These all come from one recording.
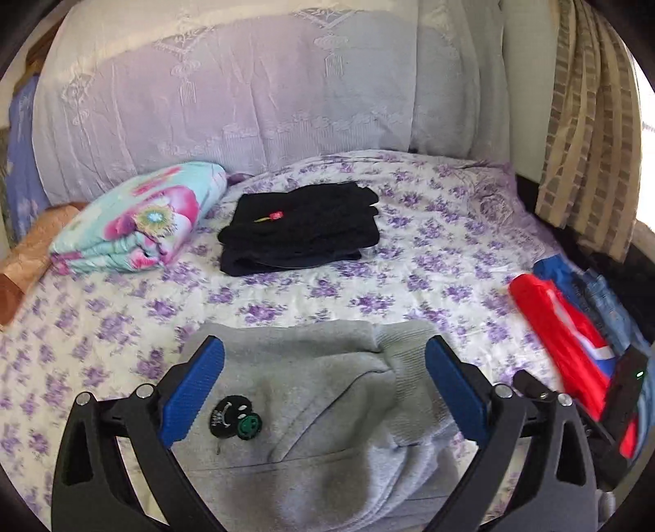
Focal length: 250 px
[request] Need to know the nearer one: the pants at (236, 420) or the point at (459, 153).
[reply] the pants at (236, 420)
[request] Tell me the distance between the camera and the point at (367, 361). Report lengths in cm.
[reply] 17.2 centimetres
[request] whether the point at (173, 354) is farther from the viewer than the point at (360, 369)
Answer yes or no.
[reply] yes
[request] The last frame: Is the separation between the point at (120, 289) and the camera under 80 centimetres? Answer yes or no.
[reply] yes
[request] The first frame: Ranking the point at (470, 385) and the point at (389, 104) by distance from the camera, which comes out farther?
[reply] the point at (389, 104)
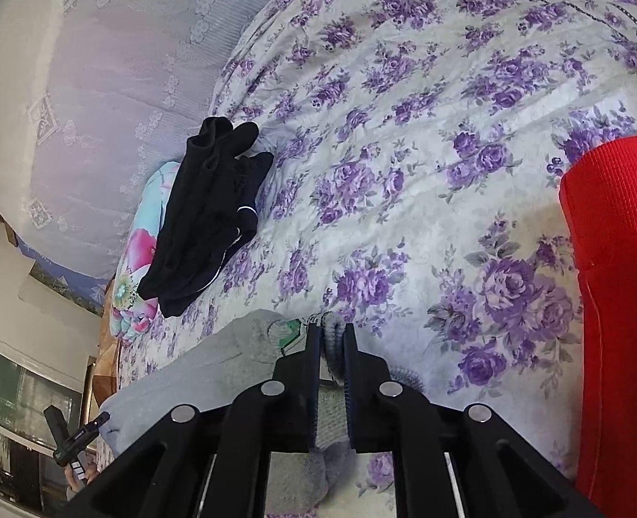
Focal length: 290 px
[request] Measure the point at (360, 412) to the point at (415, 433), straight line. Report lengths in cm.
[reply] 1.8 centimetres
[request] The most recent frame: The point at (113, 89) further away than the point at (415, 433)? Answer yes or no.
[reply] yes
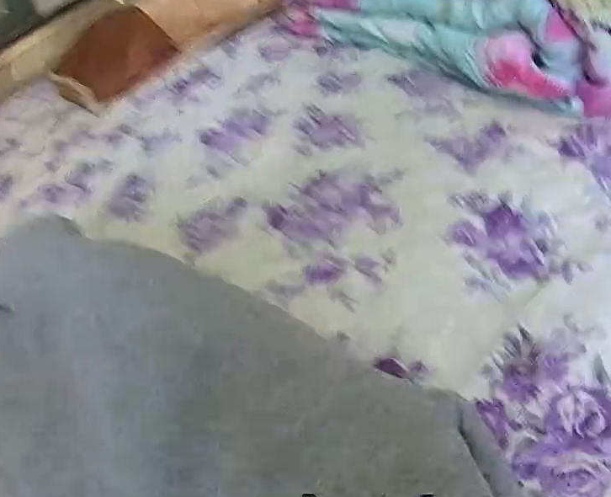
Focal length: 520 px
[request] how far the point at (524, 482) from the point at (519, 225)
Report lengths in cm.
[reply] 12.2 centimetres
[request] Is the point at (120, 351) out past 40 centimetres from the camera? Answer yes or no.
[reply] no
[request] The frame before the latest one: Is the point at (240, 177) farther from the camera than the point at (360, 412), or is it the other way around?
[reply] the point at (240, 177)
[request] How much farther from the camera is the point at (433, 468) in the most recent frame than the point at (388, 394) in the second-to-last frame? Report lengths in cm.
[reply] 5.5 centimetres
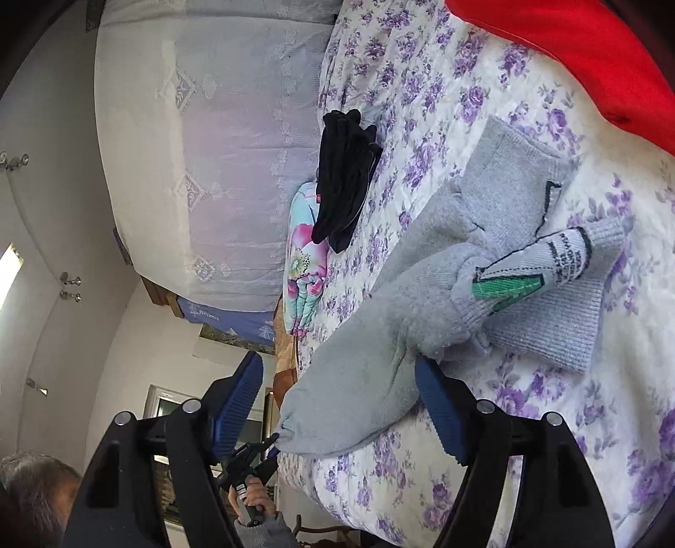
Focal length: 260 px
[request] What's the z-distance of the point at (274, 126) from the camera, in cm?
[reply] 72.2 centimetres
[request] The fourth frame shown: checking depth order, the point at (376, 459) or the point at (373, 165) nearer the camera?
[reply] the point at (376, 459)
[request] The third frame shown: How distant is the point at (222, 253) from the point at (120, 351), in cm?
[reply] 10.5 centimetres
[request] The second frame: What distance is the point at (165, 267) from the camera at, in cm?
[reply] 35.4 centimetres
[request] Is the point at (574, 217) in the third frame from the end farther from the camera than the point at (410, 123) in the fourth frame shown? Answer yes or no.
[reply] no
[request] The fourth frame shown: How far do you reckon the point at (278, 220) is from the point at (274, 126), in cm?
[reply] 41.0 centimetres
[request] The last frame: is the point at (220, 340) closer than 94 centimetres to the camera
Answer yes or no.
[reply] no
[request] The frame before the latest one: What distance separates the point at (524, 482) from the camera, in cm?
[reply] 14.8 centimetres
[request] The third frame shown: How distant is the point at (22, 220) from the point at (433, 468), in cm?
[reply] 40.9 centimetres
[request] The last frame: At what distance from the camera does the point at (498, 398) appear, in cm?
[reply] 12.0 centimetres
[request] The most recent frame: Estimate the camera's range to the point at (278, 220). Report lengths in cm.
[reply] 104.3 centimetres
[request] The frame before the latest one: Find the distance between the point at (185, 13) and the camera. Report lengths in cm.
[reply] 59.7 centimetres
